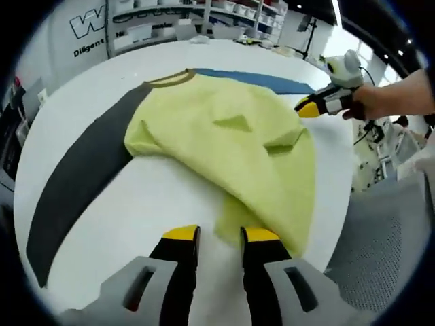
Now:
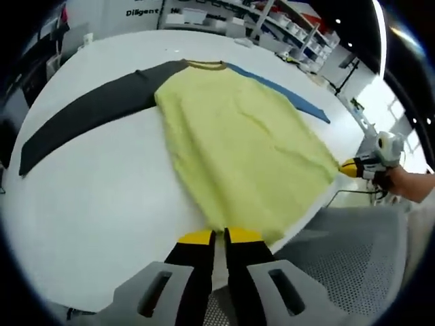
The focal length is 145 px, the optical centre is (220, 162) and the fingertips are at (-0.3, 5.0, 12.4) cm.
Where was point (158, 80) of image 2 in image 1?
[125, 118]
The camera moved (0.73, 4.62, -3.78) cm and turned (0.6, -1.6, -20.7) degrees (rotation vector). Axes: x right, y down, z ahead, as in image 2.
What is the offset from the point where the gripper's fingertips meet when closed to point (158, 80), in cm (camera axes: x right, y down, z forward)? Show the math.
Same point in image 1: (125, 118)
Lens distortion: too large to triangulate
Estimated depth ≈ 23.5 cm
Right of the camera ≈ -12.3 cm
Down from the camera ≈ -16.4 cm
Offset = (right, down, depth) - fingertips = (-12.3, -16.4, 23.5) - (-0.3, 5.0, 12.4) = (-12.0, -21.4, 11.1) cm
Would the fingertips close on that exact spot? no
